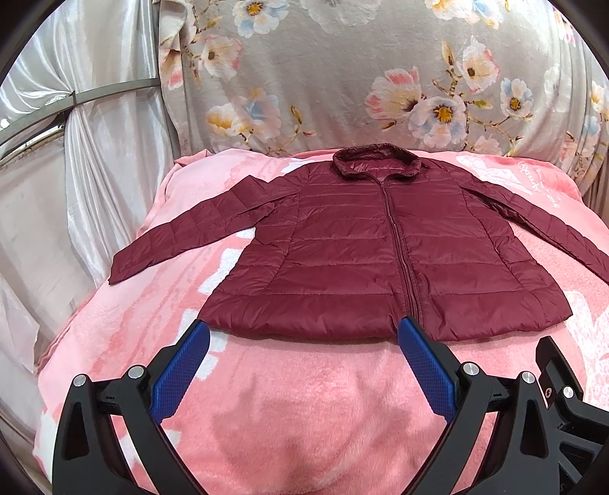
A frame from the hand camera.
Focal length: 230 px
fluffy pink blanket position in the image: (304,399)
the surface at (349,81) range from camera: 531 mm
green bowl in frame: no
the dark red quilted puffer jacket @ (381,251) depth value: 322 mm
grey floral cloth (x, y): (342,76)
